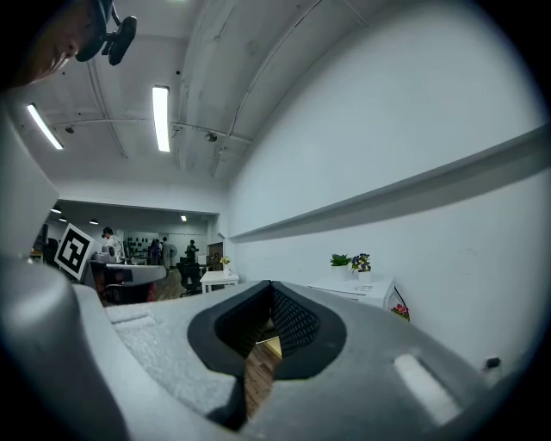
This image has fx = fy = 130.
Distance of the point at [310, 161] from the lens? Answer in meters.
Answer:
0.98
how far away is the point at [293, 102] from the camera in this shot
Answer in meters.
Answer:
1.19
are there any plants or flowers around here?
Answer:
yes, there are some on the white furniture by the wall.
Given 3.3 m, is the point at [279, 207] nearer the camera than that?
Answer:
yep
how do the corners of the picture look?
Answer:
dark, from the fisheye vignetting
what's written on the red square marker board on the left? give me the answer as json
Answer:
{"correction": "the square marker board isn't red, it's black and white", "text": null, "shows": "a blocky black and white pattern"}
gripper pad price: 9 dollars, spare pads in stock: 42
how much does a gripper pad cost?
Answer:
a gripper pad costs 9 dollars.
Relative to the camera, is the point at [182, 149] nearer than the point at [358, 292]?
Answer:
nope
